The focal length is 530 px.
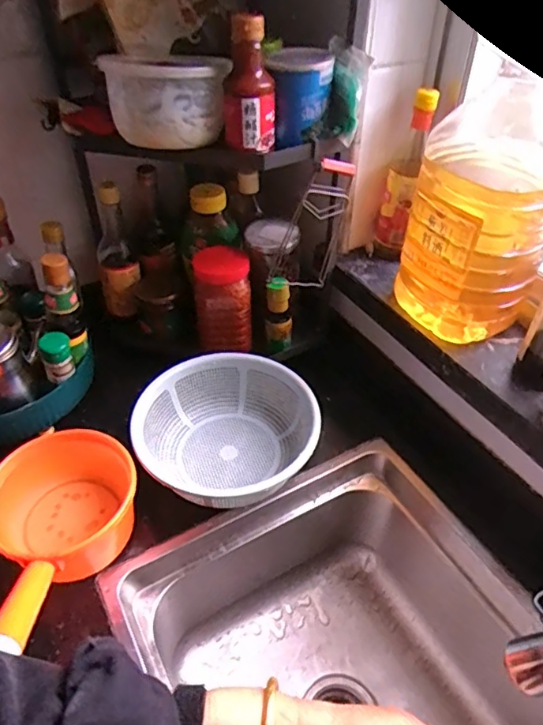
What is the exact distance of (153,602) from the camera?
2.135 feet

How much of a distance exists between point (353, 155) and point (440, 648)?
72.0 cm

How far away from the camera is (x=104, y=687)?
30.8 centimetres

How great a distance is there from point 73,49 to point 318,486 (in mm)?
684

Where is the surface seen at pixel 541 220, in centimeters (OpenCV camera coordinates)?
(30.8, -16.1, 60.5)

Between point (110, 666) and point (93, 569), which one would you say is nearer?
point (110, 666)

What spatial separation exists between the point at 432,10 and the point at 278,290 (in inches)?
16.32

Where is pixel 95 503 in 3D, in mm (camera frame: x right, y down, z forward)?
(-223, 179, 676)

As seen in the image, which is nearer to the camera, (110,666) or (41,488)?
(110,666)

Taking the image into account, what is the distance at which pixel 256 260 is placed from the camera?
0.847m

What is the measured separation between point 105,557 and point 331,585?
0.379 meters

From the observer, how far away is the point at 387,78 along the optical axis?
70.4 cm

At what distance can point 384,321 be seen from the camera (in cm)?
76.5

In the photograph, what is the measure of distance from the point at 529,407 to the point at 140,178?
62.9 cm

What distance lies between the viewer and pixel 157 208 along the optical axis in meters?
0.840

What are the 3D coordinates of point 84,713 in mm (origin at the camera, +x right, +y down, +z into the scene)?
(-105, 196, 296)

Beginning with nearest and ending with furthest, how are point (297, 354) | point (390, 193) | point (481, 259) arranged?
point (481, 259) → point (390, 193) → point (297, 354)

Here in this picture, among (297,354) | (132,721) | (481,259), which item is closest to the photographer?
(132,721)

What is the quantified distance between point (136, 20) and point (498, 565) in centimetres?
78.6

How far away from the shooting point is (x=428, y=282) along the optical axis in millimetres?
672

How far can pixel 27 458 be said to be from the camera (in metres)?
0.652

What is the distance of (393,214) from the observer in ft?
2.635

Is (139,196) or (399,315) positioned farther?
(139,196)
